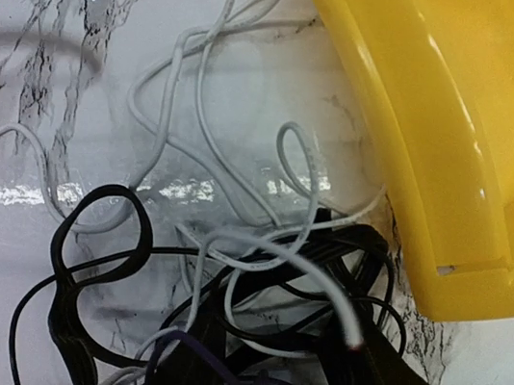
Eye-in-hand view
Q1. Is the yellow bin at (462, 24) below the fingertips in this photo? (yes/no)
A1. no

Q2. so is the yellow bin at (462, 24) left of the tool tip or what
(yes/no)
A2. no

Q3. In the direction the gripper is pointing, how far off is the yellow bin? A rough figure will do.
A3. 3in

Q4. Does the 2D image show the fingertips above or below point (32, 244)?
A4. below

